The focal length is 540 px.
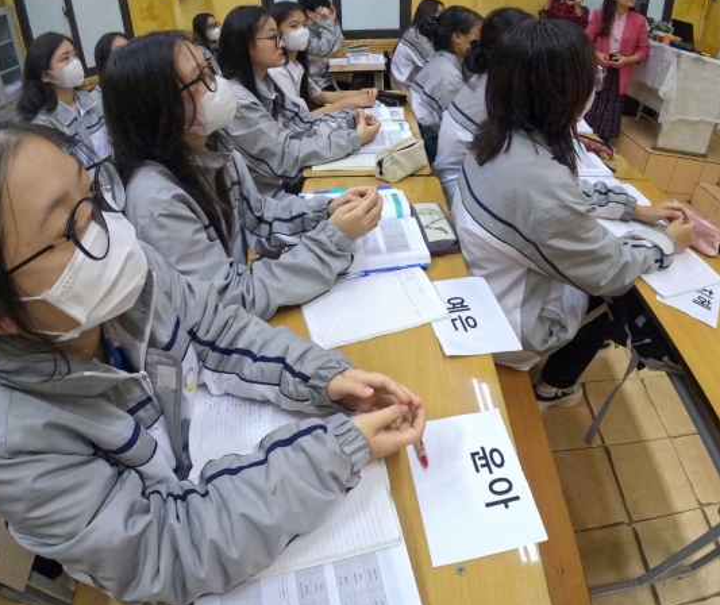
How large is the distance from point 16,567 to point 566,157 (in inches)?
66.3

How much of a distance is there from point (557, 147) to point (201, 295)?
98 centimetres

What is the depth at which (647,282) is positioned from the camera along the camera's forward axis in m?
1.46

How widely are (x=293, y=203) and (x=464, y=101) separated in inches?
31.7

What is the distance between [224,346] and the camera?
1.07 m

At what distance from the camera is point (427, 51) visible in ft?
12.3

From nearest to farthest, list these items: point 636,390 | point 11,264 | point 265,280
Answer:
point 11,264 < point 265,280 < point 636,390

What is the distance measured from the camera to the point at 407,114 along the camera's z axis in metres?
2.69

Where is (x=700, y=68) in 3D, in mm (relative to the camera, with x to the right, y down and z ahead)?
(2232, -1533, 3620)

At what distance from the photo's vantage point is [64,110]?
2867mm

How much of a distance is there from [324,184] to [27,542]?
153 centimetres

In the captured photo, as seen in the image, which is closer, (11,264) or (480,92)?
(11,264)

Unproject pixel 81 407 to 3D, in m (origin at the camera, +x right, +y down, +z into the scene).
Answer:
(-0.39, 0.15, 0.74)

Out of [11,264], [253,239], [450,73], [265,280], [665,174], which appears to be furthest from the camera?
[665,174]

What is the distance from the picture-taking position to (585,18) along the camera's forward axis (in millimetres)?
4603

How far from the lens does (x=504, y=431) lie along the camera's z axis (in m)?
0.94

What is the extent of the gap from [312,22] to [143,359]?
4.14 metres

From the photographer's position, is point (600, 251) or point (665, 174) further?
point (665, 174)

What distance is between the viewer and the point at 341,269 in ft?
4.33

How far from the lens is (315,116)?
8.79 feet

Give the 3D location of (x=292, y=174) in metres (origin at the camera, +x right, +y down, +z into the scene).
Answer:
(-0.26, -0.50, 2.13)

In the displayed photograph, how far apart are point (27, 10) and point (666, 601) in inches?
233

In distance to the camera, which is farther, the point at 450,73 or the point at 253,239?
the point at 450,73
